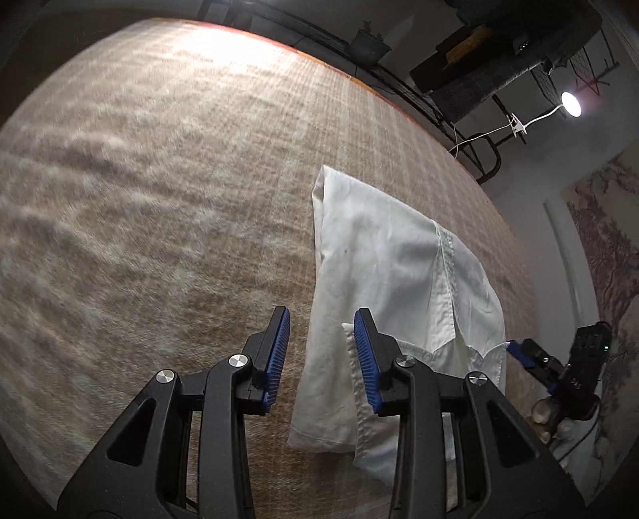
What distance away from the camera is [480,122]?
114.4 centimetres

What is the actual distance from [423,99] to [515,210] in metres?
0.83

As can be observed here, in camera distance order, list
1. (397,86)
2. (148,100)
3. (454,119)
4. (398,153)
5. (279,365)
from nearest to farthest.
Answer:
(279,365) → (148,100) → (398,153) → (454,119) → (397,86)

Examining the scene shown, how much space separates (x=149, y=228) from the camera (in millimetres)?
119

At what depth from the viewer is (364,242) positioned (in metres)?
0.16

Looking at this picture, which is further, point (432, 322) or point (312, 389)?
point (432, 322)

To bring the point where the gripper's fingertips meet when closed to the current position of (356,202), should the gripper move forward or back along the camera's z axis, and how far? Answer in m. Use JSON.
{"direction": "forward", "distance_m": 0.039}

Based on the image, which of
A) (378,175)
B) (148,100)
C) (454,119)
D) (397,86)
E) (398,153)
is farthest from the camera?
(397,86)

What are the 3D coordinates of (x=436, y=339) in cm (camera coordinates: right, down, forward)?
(8.3, 6.2, 15.5)

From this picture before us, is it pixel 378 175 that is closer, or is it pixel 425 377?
pixel 425 377

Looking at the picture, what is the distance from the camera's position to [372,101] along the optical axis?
0.33m

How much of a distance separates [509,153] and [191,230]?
180.3 centimetres

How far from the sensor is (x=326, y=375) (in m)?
0.11

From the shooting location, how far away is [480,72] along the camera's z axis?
0.52 meters

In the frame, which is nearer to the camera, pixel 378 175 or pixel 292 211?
pixel 292 211

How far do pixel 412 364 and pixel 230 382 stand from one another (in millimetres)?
60

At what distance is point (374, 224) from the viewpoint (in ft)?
0.55

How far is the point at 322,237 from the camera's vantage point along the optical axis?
15.1 cm

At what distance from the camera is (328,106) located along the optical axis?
0.25 meters

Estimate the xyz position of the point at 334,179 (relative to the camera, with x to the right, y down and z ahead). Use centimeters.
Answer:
(1.0, -5.4, 17.4)

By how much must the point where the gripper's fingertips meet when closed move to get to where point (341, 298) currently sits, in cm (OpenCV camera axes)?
(1.2, -1.0, 0.1)

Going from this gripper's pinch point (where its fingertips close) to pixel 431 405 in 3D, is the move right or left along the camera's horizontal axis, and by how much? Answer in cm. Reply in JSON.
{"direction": "right", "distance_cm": 3.3}

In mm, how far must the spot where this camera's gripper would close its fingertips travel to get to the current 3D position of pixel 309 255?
47

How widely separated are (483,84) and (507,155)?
974 mm

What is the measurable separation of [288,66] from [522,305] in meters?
0.64

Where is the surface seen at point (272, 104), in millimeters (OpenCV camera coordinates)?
(-47, -145, 207)

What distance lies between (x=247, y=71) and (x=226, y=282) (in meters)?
0.24
